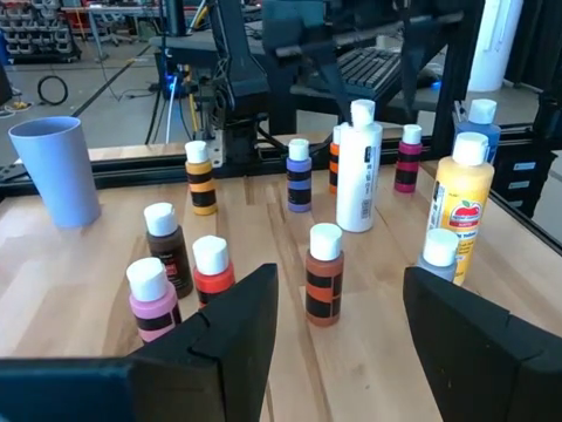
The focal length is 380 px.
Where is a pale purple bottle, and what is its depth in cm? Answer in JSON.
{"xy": [297, 162], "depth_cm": 50.0}
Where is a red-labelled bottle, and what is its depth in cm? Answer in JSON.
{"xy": [214, 280], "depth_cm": 30.6}
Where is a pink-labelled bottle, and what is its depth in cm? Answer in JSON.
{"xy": [155, 306], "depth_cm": 28.1}
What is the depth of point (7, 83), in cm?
367.1
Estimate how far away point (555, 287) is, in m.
0.405
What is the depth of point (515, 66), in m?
3.818
